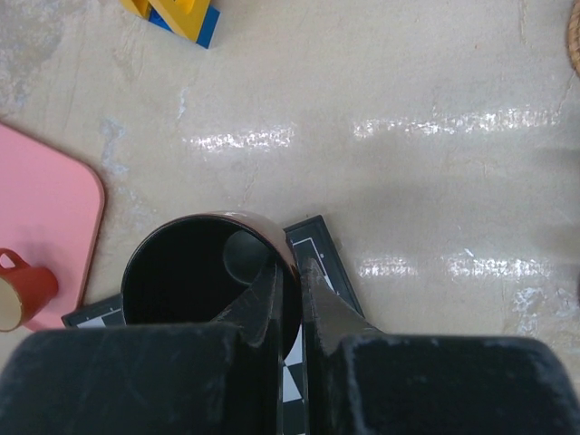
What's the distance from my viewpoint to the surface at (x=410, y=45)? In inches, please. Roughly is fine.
Approximately 11 in.

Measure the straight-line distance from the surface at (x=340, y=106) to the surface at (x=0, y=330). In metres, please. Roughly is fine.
Just about 0.41 m.

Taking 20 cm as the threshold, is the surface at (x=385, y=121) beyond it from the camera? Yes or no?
yes

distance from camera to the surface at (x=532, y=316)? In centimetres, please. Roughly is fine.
29 cm from the camera.

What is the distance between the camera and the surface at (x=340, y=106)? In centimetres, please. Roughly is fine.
Roughly 30 cm from the viewpoint.

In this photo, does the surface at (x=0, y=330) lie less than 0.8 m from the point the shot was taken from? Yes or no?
yes

